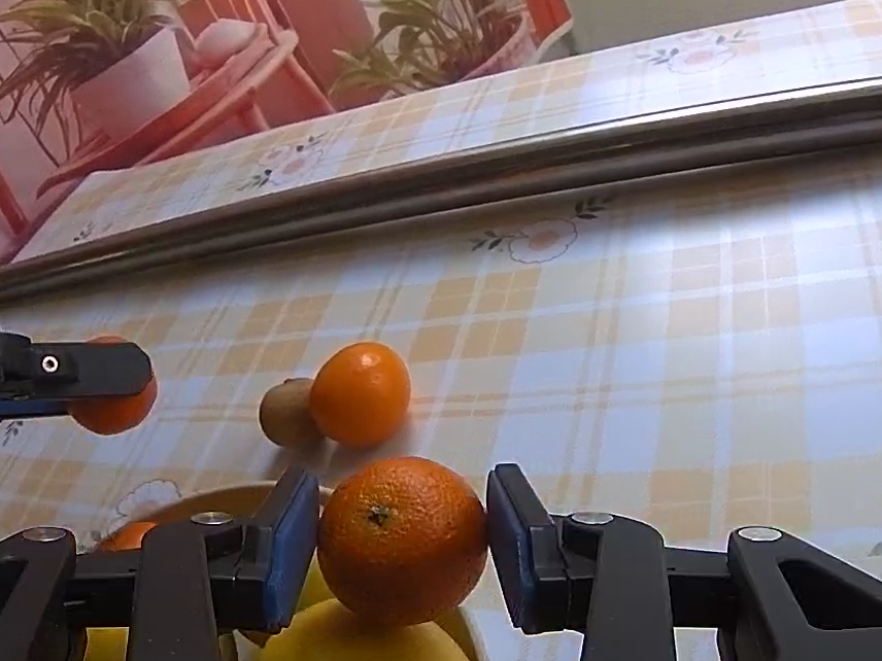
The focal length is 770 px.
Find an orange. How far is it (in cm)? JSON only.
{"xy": [400, 530], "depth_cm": 12.8}
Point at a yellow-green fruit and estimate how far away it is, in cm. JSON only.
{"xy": [332, 651], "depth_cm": 15.8}
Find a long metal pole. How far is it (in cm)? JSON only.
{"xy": [406, 192], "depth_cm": 37.3}
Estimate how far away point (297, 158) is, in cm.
51.2
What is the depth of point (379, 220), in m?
0.386
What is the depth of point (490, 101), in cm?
45.6
